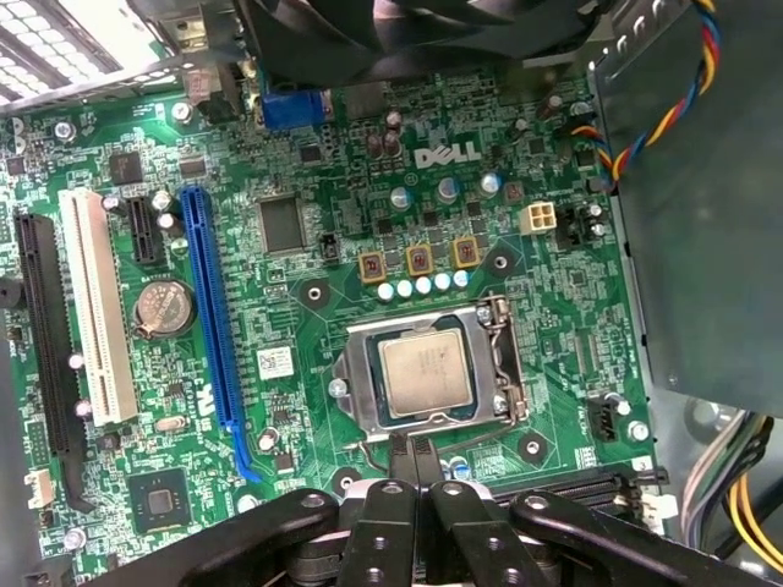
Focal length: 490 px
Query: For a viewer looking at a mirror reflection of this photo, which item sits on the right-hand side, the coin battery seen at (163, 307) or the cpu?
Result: The coin battery.
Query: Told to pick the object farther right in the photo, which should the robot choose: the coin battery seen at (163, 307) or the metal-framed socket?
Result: The metal-framed socket.
